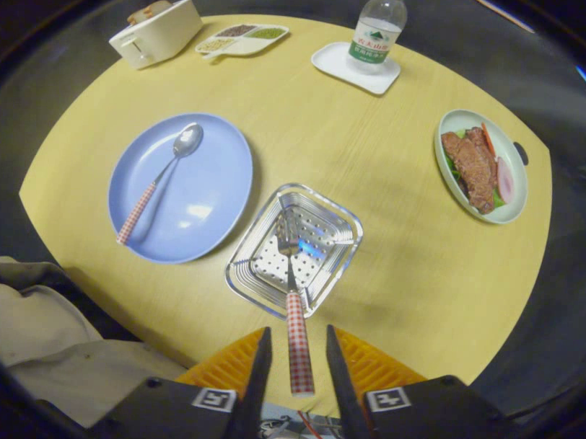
Next: the point at (352, 378) or the point at (195, 295), which is closer to the camera?
point at (352, 378)

Estimate the distance that separates the point at (352, 378) and the table @ (344, 150). (Unit: centimetres) Number only.
28.1

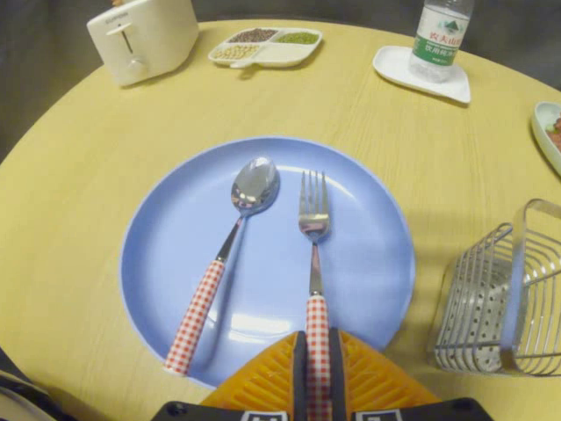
Next: the divided snack dish @ (266, 46) or the spoon @ (219, 263), which is closer to the camera?
spoon

Estimate the distance that separates the white tray @ (399, 66) and the fork @ (315, 233). (Unit: centimetres) Number only.
32.7

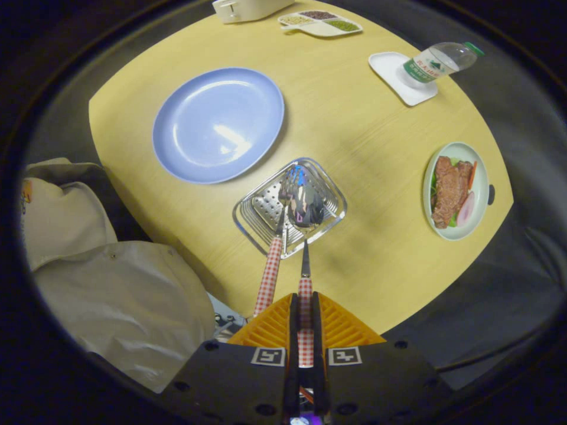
Next: the yellow bench @ (351, 118) or the point at (401, 259), which is closer to the camera?
yellow bench @ (351, 118)

Estimate the distance that separates the blue plate @ (218, 124) and the yellow bench @ (351, 118). (Unit: centimetres) Number only.
20.4

